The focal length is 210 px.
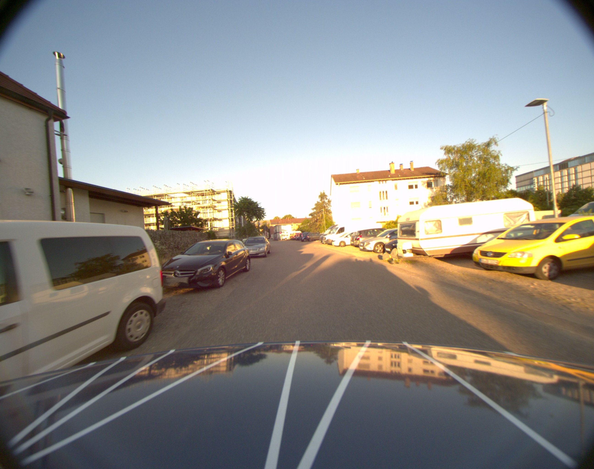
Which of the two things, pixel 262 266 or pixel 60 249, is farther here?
pixel 262 266

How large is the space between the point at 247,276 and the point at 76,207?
7.42 metres

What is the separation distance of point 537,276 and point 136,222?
54.4ft

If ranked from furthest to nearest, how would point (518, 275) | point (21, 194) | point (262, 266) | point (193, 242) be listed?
point (193, 242)
point (262, 266)
point (21, 194)
point (518, 275)

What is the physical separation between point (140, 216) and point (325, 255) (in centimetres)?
1195

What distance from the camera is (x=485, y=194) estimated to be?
82.6 feet

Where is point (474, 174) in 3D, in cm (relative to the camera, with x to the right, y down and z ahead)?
(1979, -703, 2343)

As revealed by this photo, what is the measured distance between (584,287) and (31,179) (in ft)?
52.5

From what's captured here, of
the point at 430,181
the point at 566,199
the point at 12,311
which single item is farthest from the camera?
the point at 566,199

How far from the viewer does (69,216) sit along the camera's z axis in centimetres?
794

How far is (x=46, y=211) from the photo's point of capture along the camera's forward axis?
715 centimetres

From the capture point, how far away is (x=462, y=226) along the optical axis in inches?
351

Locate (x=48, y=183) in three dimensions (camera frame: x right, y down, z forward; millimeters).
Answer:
(-8592, -1833, 7181)

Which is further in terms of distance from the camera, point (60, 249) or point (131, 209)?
point (131, 209)

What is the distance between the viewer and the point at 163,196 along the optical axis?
155 ft

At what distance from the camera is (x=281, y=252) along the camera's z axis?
19.9 meters

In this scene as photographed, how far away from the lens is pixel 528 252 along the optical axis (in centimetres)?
542

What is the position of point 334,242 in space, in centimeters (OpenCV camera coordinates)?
(376, 61, 2137)

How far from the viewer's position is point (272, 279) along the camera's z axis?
7811 millimetres

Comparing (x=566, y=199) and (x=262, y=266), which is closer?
(x=262, y=266)

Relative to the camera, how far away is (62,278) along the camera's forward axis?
2.23 metres

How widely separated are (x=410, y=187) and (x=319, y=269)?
3648 centimetres

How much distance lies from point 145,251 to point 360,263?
9.49m
